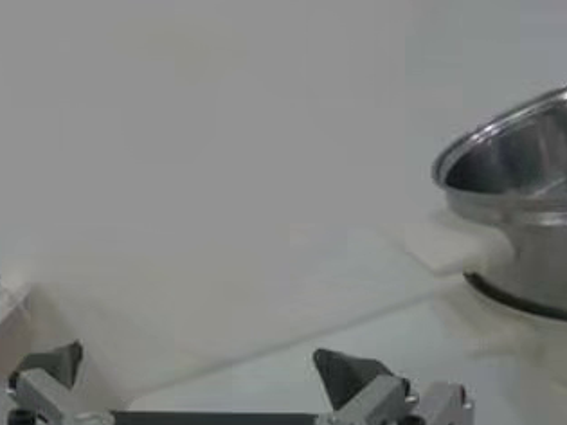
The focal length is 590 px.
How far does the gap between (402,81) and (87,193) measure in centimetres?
40.1

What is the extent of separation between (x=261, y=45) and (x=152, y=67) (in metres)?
0.132

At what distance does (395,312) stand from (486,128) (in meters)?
0.312

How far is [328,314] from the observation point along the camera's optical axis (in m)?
0.767

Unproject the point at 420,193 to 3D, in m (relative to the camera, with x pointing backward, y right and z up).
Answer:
(-0.739, 0.157, 0.022)

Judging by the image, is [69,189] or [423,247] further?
[69,189]

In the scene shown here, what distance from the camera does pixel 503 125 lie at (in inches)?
20.28

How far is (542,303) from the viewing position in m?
0.372

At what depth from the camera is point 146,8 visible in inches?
26.76

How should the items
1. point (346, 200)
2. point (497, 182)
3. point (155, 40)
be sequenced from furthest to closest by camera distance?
point (346, 200) > point (155, 40) > point (497, 182)

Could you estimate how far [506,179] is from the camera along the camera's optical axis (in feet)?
1.667

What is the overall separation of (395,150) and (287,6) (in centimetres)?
20.9

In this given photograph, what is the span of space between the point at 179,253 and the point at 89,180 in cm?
14.6

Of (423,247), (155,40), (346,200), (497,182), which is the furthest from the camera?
(346,200)

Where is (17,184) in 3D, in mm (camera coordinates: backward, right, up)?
(-719, -343, 36)

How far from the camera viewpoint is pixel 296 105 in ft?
2.332

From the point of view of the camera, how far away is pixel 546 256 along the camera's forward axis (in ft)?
1.137

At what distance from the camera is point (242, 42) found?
0.693m

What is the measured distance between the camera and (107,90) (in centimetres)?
69.8

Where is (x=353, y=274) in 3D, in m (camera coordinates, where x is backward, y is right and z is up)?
(-0.757, 0.083, -0.076)

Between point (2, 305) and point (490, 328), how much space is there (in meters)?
0.530

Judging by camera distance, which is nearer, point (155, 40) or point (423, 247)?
point (423, 247)

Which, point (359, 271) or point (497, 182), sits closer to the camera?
point (497, 182)
